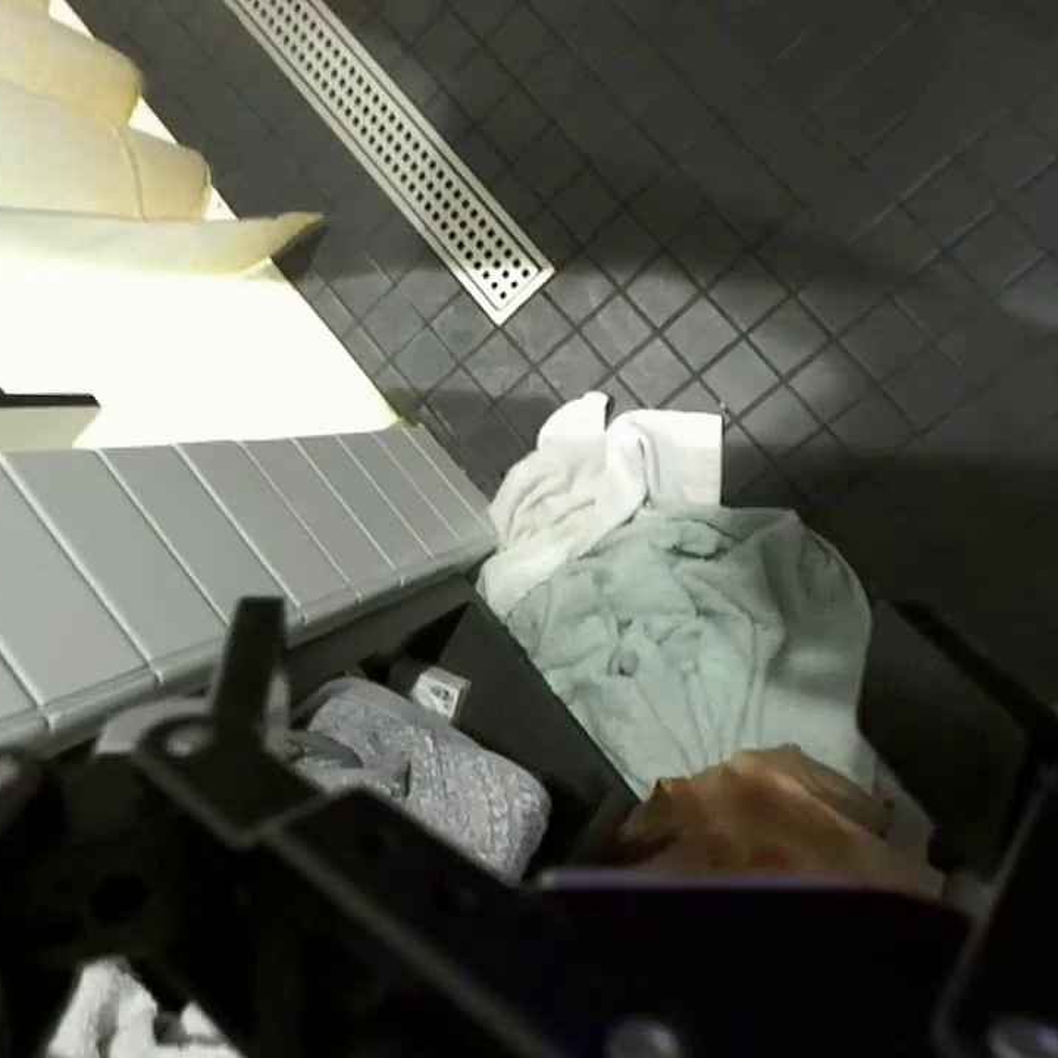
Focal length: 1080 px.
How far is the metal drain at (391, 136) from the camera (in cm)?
102.5
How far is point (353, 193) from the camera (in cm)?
107.3
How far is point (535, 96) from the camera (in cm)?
99.5
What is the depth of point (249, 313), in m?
1.048
